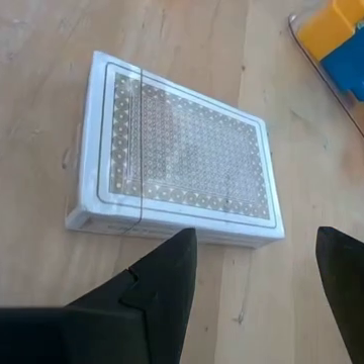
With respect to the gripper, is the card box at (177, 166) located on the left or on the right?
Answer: left
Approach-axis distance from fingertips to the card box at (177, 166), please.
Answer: 2.7 cm
